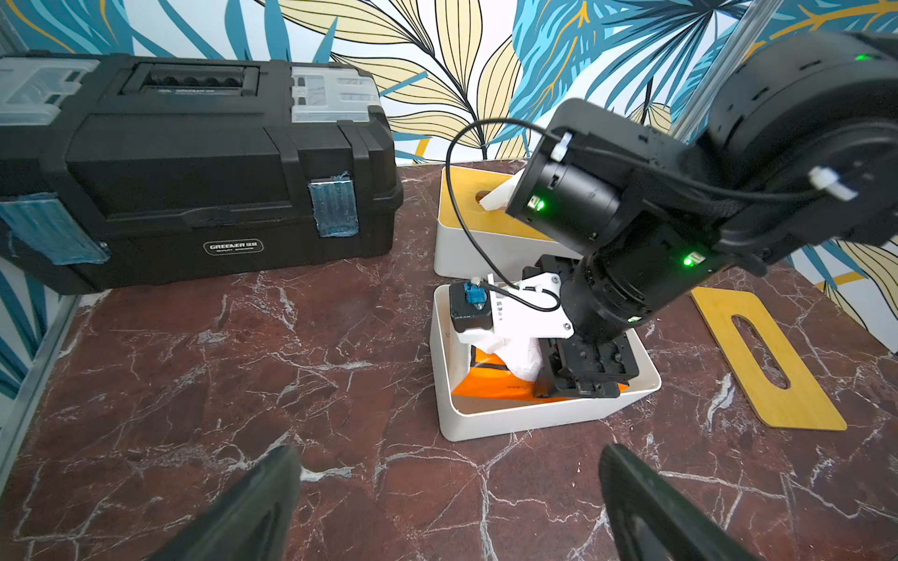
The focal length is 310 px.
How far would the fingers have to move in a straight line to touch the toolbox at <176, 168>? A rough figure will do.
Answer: 356 millimetres
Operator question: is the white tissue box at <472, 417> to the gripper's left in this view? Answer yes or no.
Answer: No
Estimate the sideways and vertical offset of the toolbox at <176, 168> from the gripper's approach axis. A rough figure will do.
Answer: Left by 255 millimetres, then up by 42 millimetres
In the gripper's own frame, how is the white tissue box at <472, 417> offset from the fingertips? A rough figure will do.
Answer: Right by 21 millimetres, then down by 139 millimetres, then forward by 134 millimetres
